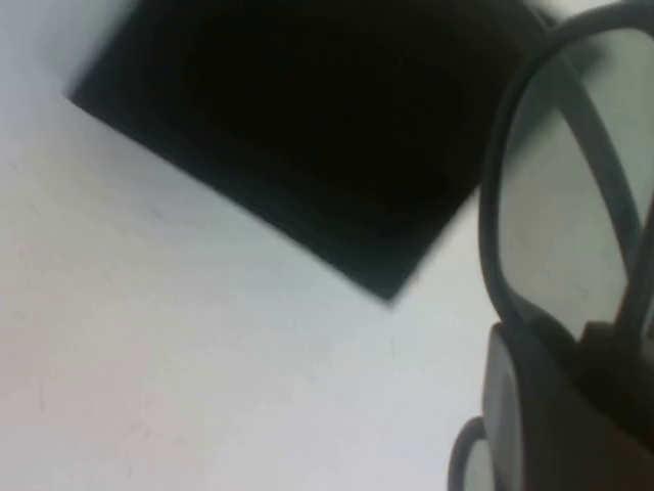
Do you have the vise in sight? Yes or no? No
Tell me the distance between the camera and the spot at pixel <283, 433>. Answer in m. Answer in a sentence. Measured from the camera, the spot at pixel <283, 433> is 0.300 meters away.
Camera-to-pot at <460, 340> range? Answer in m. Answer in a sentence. I can't tell, because I don't see any pot.
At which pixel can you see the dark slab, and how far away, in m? <297, 123>, 0.248 meters
